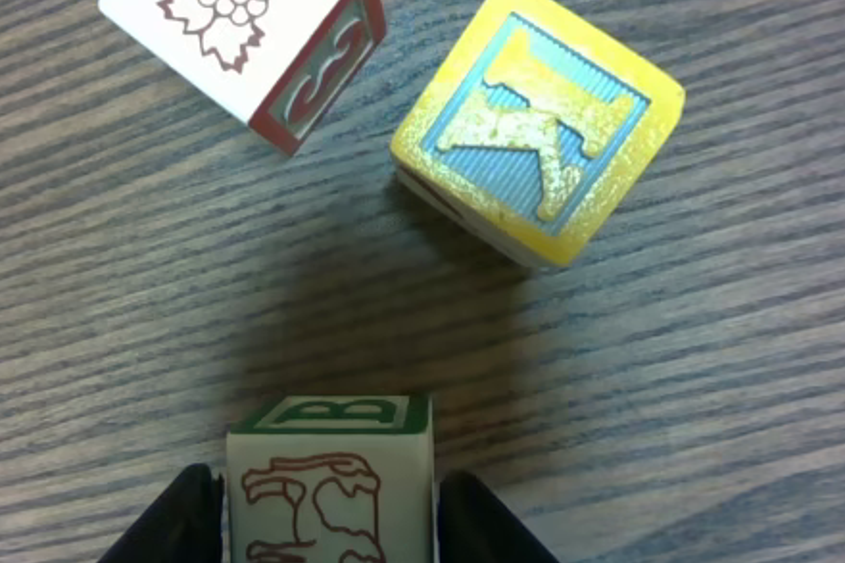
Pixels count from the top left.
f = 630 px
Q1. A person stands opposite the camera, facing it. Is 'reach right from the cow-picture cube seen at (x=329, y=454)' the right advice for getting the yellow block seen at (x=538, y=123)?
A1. no

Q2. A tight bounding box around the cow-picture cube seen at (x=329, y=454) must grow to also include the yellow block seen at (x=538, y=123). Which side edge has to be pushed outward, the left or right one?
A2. right

